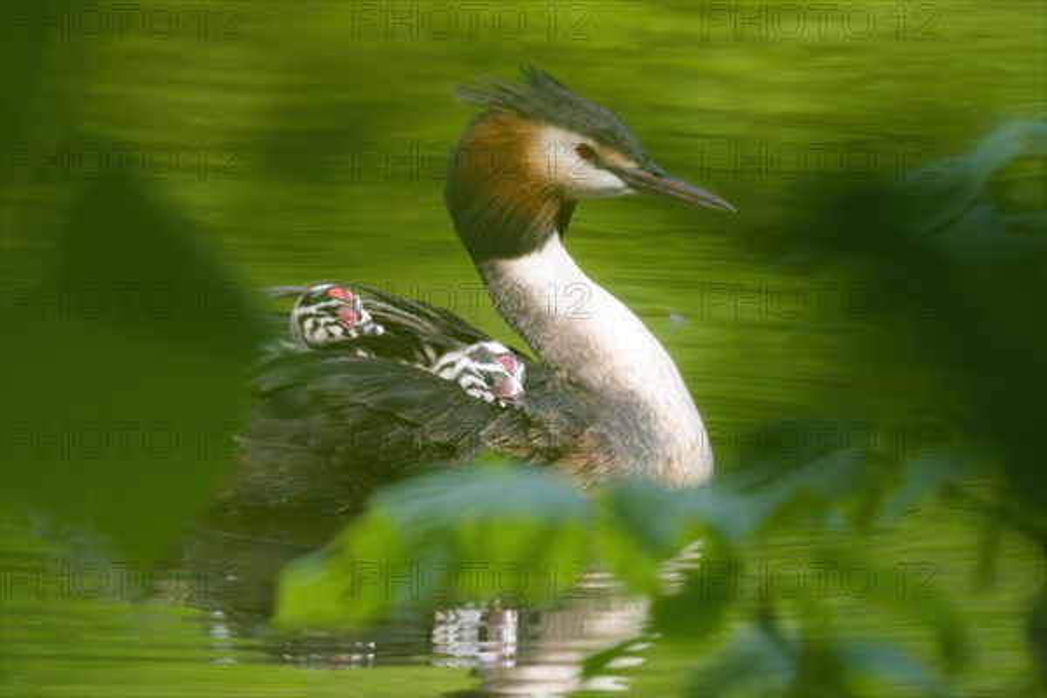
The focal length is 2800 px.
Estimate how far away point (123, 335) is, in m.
0.525
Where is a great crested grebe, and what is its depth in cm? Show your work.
Location: (440, 355)
Endpoints: (262, 505), (674, 177)
Apparent size = √((674 − 262)² + (505 − 177)²) = 527 px
Real size ≈ 22.5 cm
Distance = focal length × real size ÷ apparent size = 2800 × 22.5 ÷ 527 = 119.5 cm
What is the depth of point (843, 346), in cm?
55.4
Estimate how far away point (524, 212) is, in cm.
128.5
